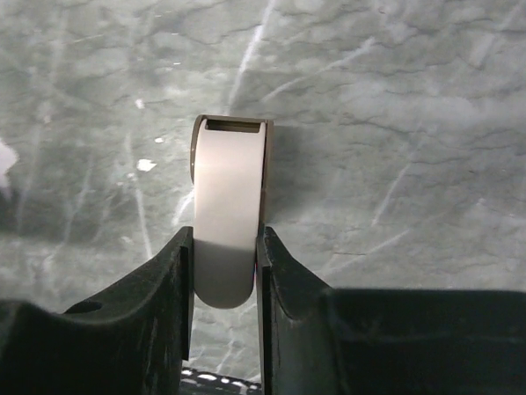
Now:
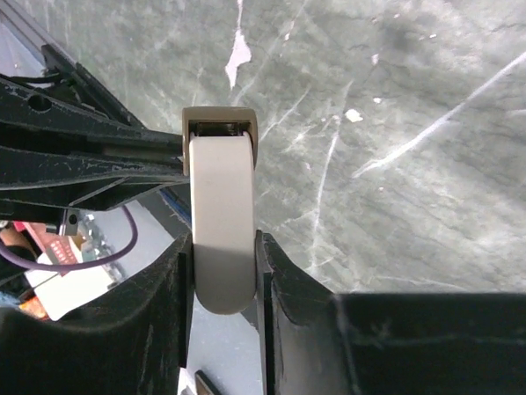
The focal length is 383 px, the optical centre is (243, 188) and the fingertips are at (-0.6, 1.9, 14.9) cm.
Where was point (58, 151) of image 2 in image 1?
out of view
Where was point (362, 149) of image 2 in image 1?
[169, 192]
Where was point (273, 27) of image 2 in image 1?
[30, 116]
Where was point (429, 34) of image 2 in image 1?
[173, 63]
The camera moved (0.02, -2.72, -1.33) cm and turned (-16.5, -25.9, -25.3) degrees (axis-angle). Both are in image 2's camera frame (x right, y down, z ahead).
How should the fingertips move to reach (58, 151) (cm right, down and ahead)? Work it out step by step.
Match in image 1: out of view, so can't triangulate
Depth ~ 18.1 cm
Right of the camera = (x - centre x) * depth / focal length = (58 - 243) * 18.1 / 383 = -8.7 cm
Down from the camera = (y - centre y) * depth / focal length = (151 - 188) * 18.1 / 383 = -1.7 cm
Offset = (right, down, depth) - fingertips = (-8.7, -1.7, 18.1) - (-0.6, 1.9, 14.9) = (-8.1, -3.6, 3.2) cm
Between the fingers? no
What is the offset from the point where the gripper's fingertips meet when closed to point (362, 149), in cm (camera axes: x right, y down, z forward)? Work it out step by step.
Match in image 1: (169, 192)
Lens distortion: small
With the camera's turn undone = (169, 192) rotated by (16.5, 25.9, 25.3) degrees = (373, 85)
Parallax in y = 85 - 149 = -64 px
Pixels from centre = 85 - 188 = -103 px
Depth = (focal length * move down - pixels from centre * move ahead) / parallax = (383 * (-2.72) - (-103) * (-1.33)) / (-64) = (-1041.76 - 136.99) / (-64) = -1178.75 / (-64) = 18.4 cm
Right of the camera = (x - centre x) * depth / focal length = (362 - 243) * 18.4 / 383 = 5.7 cm
Down from the camera = (y - centre y) * depth / focal length = (149 - 188) * 18.4 / 383 = -1.9 cm
Offset = (right, down, depth) - fingertips = (5.7, -1.9, 18.4) - (-0.6, 1.9, 14.9) = (6.3, -3.8, 3.5) cm
Between the fingers? no
